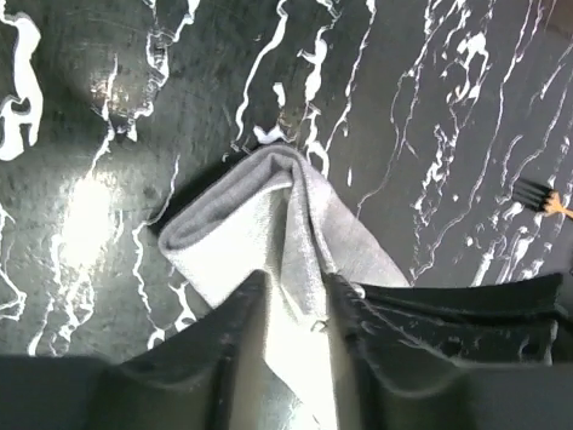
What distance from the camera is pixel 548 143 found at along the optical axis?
1.220ft

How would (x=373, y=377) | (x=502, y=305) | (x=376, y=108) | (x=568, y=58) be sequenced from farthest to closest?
1. (x=568, y=58)
2. (x=376, y=108)
3. (x=502, y=305)
4. (x=373, y=377)

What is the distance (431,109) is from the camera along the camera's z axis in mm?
291

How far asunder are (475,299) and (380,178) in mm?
108

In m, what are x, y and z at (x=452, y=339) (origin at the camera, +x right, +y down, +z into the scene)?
(0.070, 0.053, 0.195)

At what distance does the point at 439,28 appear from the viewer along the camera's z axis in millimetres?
272

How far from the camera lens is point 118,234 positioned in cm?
21.8

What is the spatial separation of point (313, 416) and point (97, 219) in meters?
0.22

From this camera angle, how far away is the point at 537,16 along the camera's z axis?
0.31 metres

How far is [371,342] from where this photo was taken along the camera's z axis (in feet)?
0.29

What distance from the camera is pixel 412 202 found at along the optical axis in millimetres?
313

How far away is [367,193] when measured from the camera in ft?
0.95

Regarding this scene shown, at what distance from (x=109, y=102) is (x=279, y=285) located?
12.3 cm

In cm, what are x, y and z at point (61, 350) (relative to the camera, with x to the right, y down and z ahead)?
(-10.6, 6.4, 22.3)

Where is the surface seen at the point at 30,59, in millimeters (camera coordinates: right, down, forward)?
(-94, -57, 177)

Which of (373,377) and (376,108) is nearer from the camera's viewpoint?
(373,377)

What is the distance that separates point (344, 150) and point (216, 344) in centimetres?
19.6

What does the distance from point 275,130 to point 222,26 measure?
0.183 ft

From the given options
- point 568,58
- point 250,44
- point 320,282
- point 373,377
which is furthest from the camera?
point 568,58

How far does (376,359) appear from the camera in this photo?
0.08 meters

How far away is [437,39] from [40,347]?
265 millimetres

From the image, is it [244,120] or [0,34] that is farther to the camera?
[244,120]
